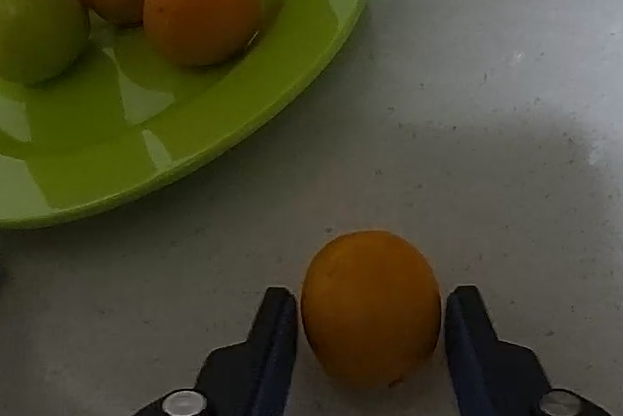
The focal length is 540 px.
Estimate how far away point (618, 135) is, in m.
0.165
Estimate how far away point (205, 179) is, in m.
0.165
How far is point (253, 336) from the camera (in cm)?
9.8
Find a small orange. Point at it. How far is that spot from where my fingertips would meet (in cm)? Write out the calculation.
Where the fingertips would meet: at (374, 303), depth ≈ 12.9 cm
Small orange: at (370, 308), depth ≈ 10.6 cm
Forward = object depth - fingertip depth = 10.6 - 12.9 = -2.3 cm
Right of the fingertips ≈ -0.1 cm
Down from the fingertips ≈ -0.6 cm
Straight-line distance = √(forward² + right² + down²) = √((-2.3)² + (-0.1)² + (-0.6)²) = 2.4 cm
